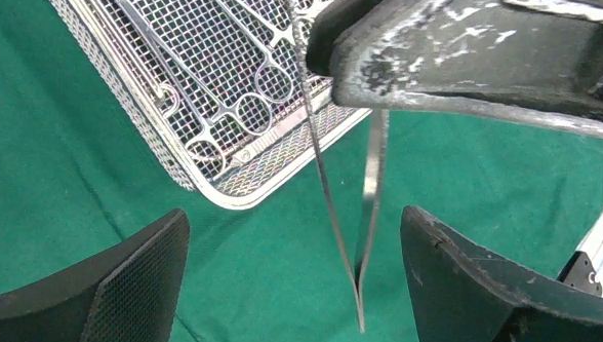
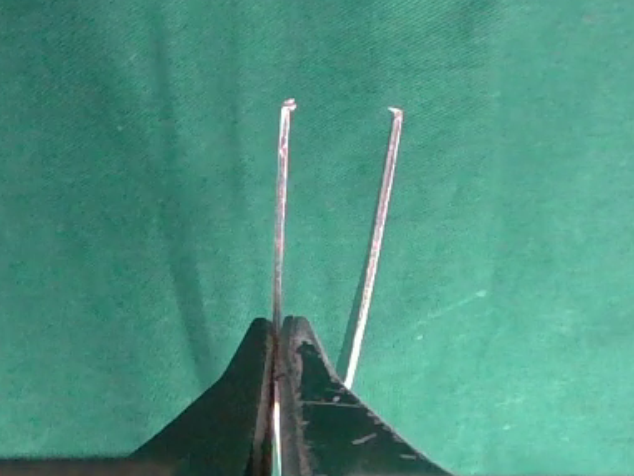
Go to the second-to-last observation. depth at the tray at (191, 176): 22.5 cm
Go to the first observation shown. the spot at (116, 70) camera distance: 20.8 cm
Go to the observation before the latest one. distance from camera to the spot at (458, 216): 43.0 cm
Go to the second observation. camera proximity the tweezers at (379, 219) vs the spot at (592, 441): The tweezers at (379, 219)
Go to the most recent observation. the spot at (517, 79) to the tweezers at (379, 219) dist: 4.5 cm
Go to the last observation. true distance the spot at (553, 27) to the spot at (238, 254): 8.8 cm
